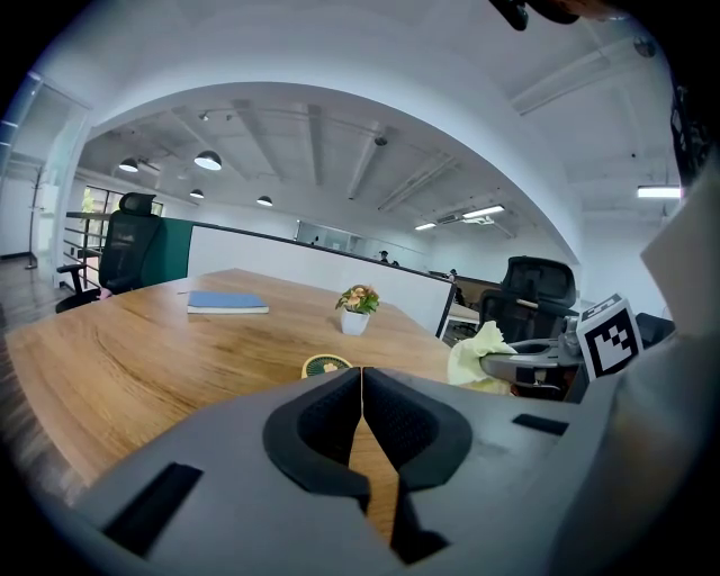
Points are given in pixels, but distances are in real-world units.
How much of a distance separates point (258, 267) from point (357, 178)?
173.94 inches

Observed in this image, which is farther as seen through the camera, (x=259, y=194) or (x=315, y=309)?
(x=259, y=194)

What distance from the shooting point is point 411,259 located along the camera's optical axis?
5681 mm

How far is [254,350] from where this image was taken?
0.277 meters

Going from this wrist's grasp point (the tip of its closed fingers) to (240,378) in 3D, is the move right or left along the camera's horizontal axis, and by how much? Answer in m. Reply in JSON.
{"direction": "left", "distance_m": 0.182}

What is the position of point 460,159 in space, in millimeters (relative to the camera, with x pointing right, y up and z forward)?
(986, 1235, 1274)

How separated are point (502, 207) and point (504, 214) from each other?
501mm

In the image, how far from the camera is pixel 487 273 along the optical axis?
14.060 feet

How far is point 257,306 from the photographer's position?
0.439 metres

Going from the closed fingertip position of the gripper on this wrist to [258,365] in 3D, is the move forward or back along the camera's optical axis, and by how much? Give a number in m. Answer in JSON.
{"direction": "forward", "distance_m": 0.135}

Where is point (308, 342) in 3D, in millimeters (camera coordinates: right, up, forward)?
(-113, -128, 368)

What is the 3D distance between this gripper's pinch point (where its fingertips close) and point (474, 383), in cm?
18.5

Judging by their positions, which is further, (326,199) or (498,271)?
(326,199)

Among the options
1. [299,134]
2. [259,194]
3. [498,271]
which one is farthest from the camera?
[259,194]

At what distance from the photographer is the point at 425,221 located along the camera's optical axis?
17.922 feet

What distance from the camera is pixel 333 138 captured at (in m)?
2.980

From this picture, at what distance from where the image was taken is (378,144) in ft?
7.320

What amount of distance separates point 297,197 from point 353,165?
6.760 feet

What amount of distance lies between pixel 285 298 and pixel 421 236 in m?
5.863

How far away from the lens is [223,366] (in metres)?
0.210

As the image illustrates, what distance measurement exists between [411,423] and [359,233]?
5.581 m

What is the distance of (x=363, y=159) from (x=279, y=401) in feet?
14.946

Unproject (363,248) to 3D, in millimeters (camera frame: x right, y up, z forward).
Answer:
(168, 1253, 5450)

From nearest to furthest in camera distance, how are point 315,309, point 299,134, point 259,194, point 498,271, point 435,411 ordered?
1. point 435,411
2. point 315,309
3. point 299,134
4. point 498,271
5. point 259,194

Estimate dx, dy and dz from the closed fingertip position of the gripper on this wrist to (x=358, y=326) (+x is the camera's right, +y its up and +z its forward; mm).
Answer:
(-9, -58, 352)

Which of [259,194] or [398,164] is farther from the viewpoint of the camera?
[259,194]

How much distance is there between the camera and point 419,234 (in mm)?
5613
